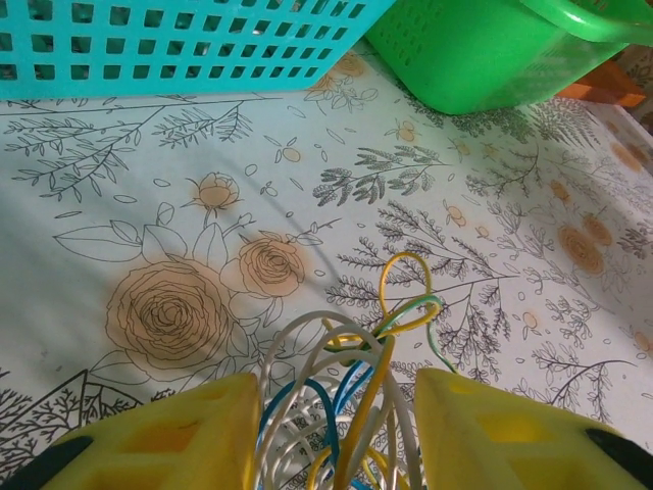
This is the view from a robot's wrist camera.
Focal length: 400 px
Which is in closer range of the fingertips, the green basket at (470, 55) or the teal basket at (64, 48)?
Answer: teal basket
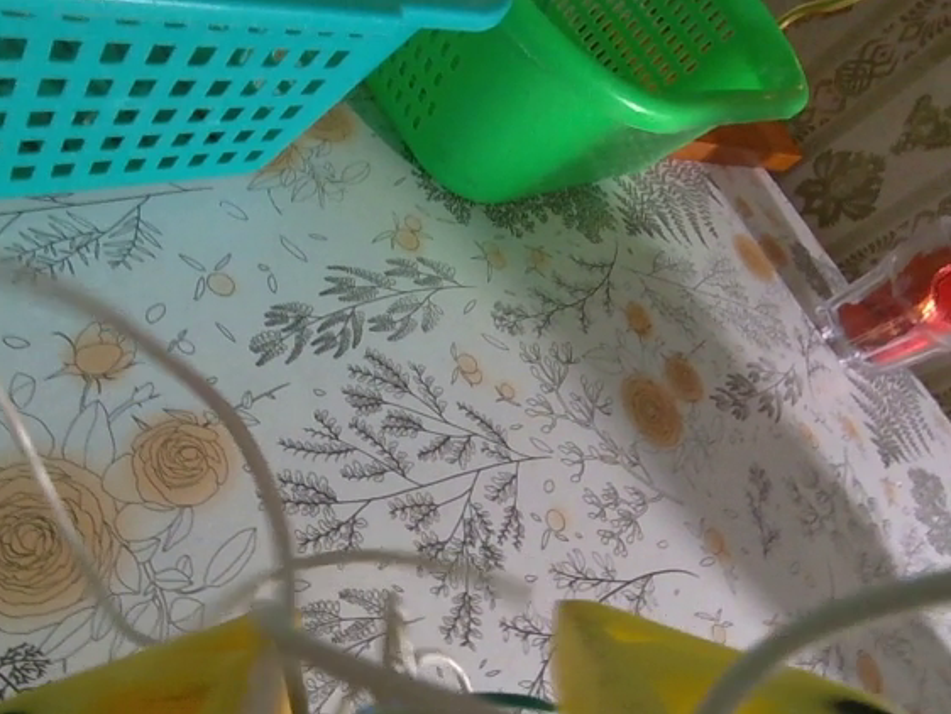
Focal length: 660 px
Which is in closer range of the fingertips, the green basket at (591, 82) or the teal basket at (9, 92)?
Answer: teal basket
